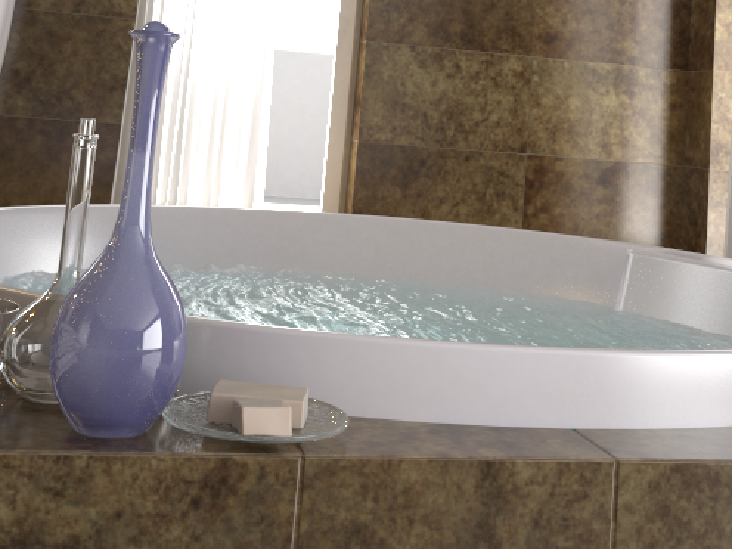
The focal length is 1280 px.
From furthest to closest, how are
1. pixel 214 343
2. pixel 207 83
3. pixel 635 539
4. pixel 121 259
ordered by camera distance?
pixel 207 83, pixel 214 343, pixel 635 539, pixel 121 259

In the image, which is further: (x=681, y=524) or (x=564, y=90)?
(x=564, y=90)

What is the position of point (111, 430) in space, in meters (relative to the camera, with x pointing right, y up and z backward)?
(-0.25, -0.14, -1.35)

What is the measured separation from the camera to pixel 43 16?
14.1 feet

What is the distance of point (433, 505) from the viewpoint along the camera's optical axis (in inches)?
55.0

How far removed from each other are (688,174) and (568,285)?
6.47 feet

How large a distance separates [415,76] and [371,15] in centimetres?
27

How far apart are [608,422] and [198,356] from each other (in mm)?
477

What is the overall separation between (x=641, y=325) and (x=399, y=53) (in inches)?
82.5

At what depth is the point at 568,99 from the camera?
4752 mm

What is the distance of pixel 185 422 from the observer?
53.7 inches

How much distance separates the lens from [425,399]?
1531 mm

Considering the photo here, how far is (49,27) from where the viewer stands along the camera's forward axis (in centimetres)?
431

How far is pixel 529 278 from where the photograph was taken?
3.12 metres

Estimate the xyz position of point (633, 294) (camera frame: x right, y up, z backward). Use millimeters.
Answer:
(585, -42, -2898)

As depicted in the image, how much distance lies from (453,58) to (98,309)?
11.3 ft

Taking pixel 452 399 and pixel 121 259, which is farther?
pixel 452 399

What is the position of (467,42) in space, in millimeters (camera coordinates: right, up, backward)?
(367, 822, -4636)

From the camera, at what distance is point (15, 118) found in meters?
4.33

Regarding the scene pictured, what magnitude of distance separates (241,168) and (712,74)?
1.75 meters

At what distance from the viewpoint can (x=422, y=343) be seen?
1.52 meters

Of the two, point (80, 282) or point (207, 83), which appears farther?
point (207, 83)

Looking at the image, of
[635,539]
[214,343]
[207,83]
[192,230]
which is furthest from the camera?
[207,83]
